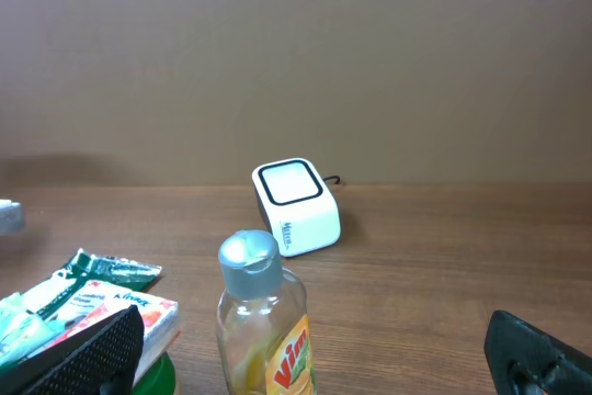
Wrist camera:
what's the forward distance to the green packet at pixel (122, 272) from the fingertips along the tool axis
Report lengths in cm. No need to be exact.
28 cm
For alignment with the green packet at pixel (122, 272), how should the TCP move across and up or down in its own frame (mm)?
237 mm to the left / 193 mm down
